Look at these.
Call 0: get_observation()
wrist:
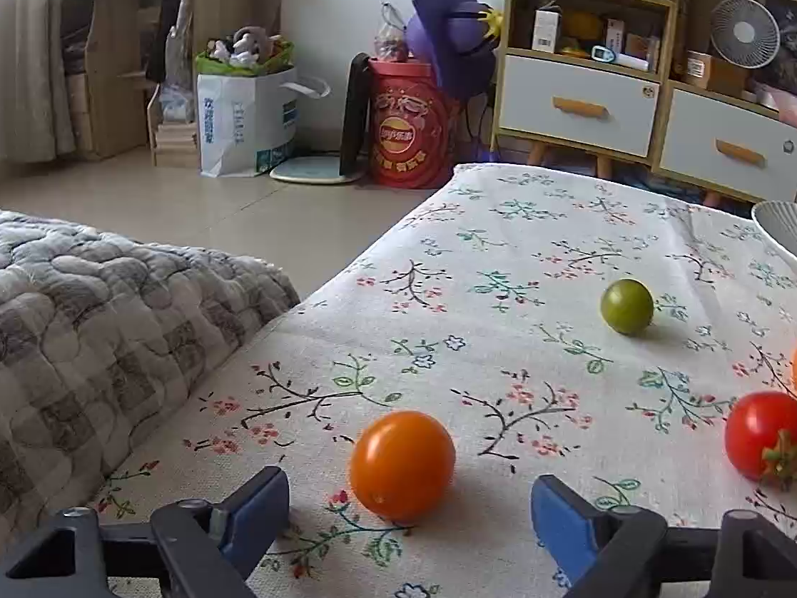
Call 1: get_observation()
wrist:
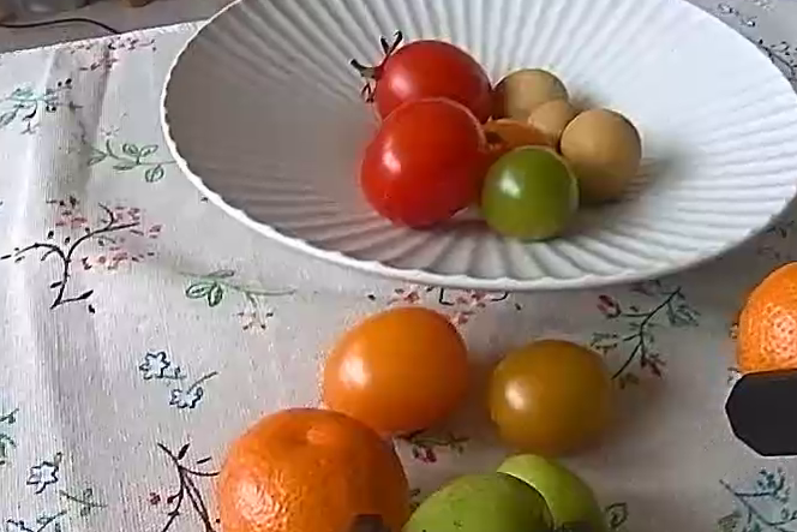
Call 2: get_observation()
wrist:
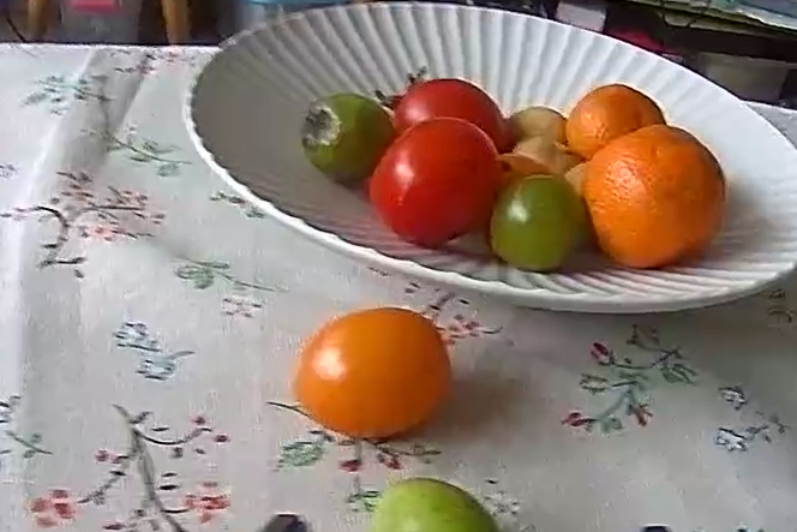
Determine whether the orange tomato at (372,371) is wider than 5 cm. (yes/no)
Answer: No
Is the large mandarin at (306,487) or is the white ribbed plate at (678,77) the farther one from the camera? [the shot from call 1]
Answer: white ribbed plate
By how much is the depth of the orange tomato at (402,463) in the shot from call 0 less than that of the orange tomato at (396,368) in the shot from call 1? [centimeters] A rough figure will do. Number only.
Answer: 7
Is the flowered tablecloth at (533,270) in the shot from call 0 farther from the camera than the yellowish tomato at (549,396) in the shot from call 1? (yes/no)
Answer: Yes
